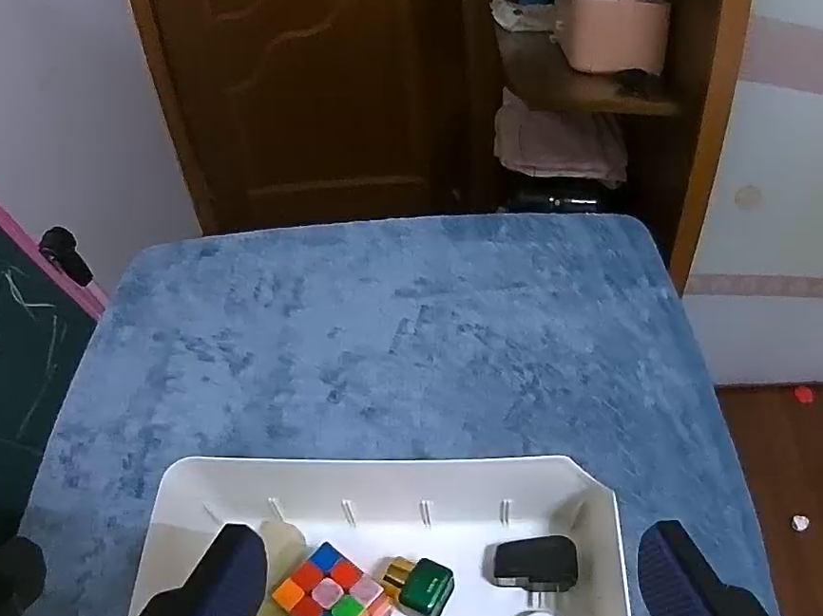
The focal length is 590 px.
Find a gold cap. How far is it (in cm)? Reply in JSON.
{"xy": [395, 576], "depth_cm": 37.1}
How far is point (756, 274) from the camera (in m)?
1.027
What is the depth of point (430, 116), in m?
1.409
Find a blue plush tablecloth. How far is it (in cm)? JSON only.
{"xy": [390, 350], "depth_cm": 54.3}
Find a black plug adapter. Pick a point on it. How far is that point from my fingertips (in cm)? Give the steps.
Where the fingertips would meet: pixel (459, 536), depth ≈ 12.9 cm
Black plug adapter: pixel (534, 564), depth ≈ 38.2 cm
Forward = object depth - fingertip depth = 38.2 - 12.9 = 25.3 cm
Right of the fingertips ≈ 5.3 cm
Down from the fingertips ≈ 9.2 cm
Distance = √(forward² + right² + down²) = √(25.3² + 5.3² + 9.2²) = 27.4 cm
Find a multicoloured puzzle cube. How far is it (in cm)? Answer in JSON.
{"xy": [333, 599], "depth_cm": 34.1}
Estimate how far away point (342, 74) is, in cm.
131.1
